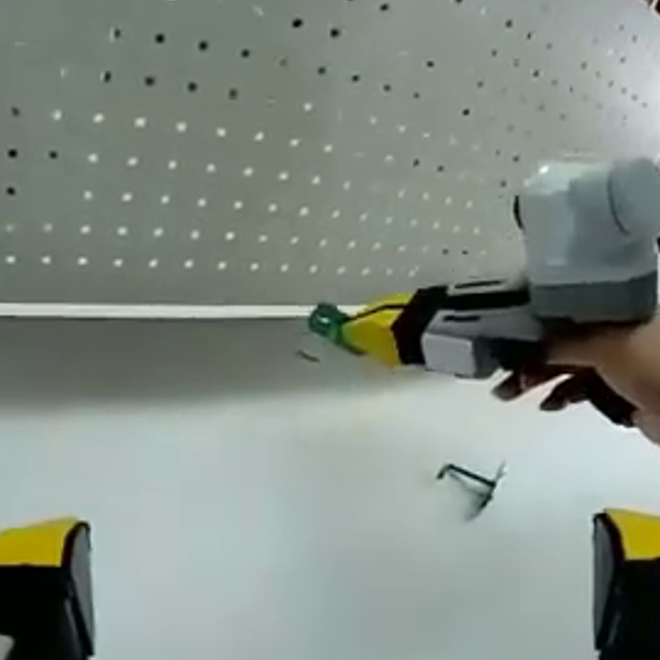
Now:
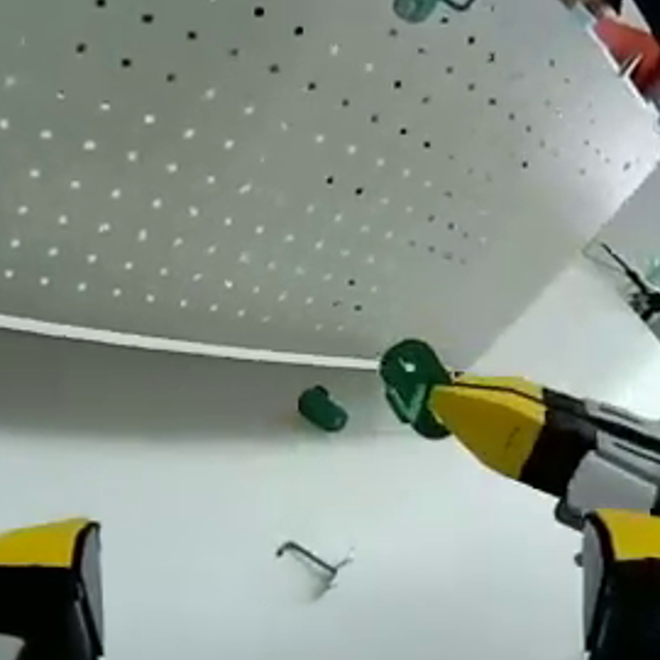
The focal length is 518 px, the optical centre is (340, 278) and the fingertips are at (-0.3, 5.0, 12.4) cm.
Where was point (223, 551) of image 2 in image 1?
[376, 483]
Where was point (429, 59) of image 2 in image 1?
[490, 17]
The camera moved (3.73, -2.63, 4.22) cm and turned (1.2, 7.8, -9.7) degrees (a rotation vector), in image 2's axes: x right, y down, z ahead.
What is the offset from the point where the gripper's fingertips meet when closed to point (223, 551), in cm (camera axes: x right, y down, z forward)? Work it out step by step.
In image 1: (376, 483)
Lens distortion: too large to triangulate
Estimated depth ≈ 28.6 cm
Right of the camera ≈ -7.3 cm
Down from the camera ≈ 17.0 cm
From the fingertips = (right, down, depth) − fingertips = (-7.3, 17.0, 28.6) − (-0.3, 5.0, 12.4) = (-7.0, 12.0, 16.2) cm
If I closed now, would that point be between the fingertips? no
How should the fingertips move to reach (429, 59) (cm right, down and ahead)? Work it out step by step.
In image 1: (490, 17)
Lens distortion: too large to triangulate
Estimated depth ≈ 29.9 cm
Right of the camera ≈ 5.5 cm
Down from the camera ≈ -13.6 cm
From the fingertips = (right, down, depth) − fingertips = (5.5, -13.6, 29.9) − (-0.3, 5.0, 12.4) = (5.8, -18.6, 17.5) cm
If I closed now, would that point be between the fingertips? no
